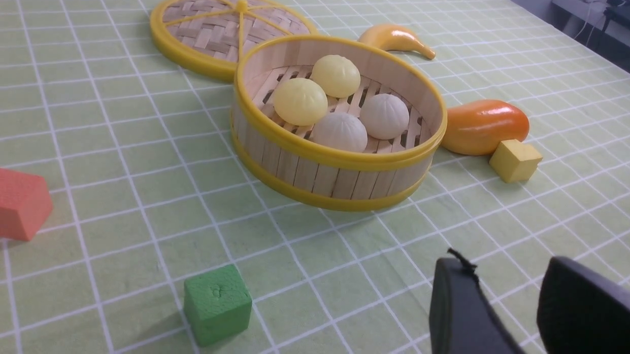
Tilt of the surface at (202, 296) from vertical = 89 degrees
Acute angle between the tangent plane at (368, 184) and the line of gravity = 2 degrees
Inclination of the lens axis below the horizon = 41 degrees
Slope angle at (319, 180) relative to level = 89 degrees
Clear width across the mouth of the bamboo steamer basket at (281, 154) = 0.213 m
